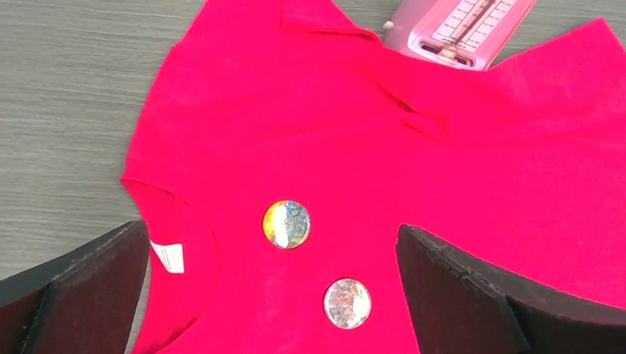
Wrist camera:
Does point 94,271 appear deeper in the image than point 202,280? No
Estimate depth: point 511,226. Roughly 17.8 inches
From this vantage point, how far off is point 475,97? Roughly 17.5 inches
